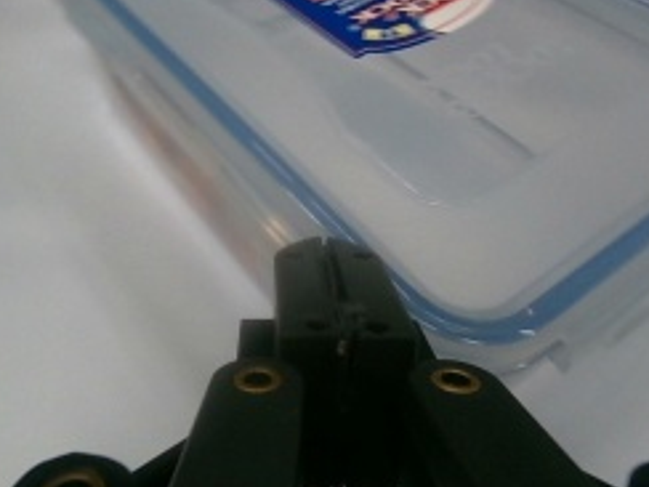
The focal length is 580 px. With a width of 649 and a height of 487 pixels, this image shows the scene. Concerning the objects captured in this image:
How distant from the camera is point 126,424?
15.0cm

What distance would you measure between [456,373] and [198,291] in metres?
0.117

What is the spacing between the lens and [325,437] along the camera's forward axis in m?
0.078

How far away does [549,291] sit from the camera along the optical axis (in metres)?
0.132

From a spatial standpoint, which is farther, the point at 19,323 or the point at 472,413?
the point at 19,323

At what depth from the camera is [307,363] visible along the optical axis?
0.077 meters

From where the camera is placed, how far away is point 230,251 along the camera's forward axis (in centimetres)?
18.8

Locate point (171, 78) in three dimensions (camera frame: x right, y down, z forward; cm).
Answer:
(-5.0, -5.3, 18.4)

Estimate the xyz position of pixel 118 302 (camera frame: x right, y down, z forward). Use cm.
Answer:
(-6.4, 1.8, 17.4)

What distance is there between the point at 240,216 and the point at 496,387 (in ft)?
0.408

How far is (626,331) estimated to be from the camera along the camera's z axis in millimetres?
176

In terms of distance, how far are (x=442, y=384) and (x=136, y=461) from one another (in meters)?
0.102

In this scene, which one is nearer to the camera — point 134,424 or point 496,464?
point 496,464

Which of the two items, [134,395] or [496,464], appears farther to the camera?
[134,395]

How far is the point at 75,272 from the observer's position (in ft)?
0.589

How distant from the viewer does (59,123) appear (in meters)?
0.222

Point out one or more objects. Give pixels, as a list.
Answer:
- lidded container (445,115)

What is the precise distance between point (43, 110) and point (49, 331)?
10.6 cm
